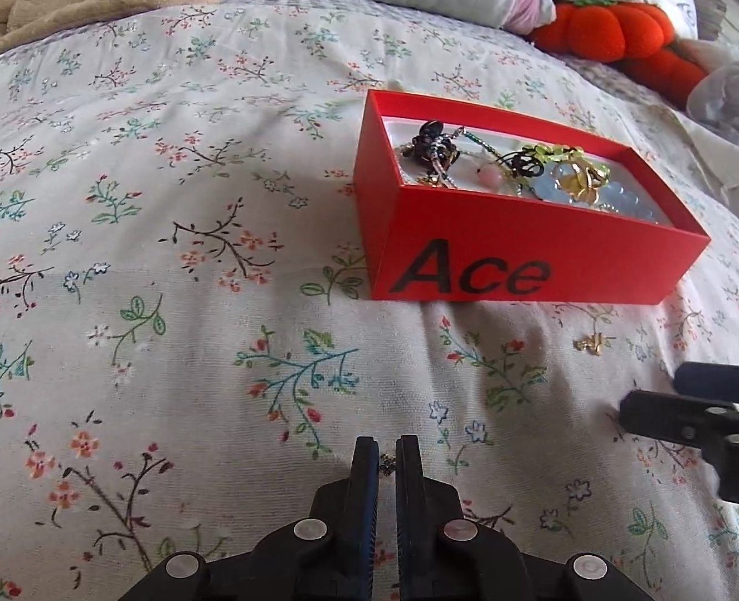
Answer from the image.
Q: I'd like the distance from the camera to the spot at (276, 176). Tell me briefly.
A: Looks like 21.8 centimeters.
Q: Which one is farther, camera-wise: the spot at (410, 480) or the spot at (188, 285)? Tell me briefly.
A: I think the spot at (188, 285).
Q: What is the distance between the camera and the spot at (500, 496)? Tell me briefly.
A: 12.6 centimeters, roughly.
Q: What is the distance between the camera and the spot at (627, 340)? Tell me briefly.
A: About 18.0 centimeters from the camera.
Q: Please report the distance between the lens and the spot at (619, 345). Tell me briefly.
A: The depth is 17.6 centimeters.
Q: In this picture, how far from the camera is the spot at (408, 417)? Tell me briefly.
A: Roughly 14.3 centimeters from the viewpoint.
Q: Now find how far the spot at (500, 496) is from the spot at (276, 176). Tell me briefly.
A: About 19.2 centimeters.
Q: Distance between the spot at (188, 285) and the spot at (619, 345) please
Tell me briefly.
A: Somewhere around 20.3 centimeters.
